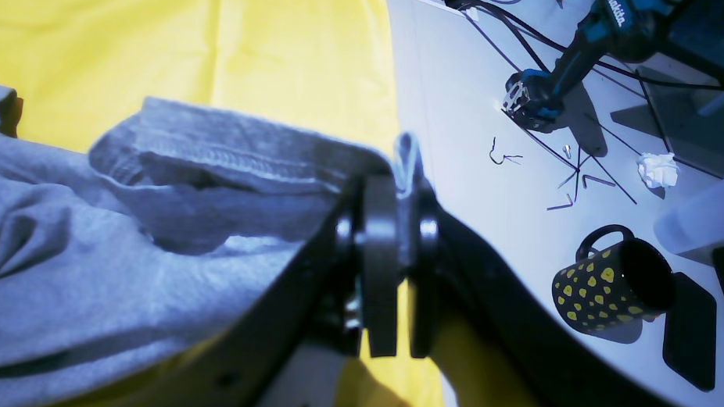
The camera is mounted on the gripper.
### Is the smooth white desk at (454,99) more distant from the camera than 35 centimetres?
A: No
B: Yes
B

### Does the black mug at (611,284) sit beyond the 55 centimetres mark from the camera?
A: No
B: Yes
A

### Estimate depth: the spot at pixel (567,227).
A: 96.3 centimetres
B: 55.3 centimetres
B

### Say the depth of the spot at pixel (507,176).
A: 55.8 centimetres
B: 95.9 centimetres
A

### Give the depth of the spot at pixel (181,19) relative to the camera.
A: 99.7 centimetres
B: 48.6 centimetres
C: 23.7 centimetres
B

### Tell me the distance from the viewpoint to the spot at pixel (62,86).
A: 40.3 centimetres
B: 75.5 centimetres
A

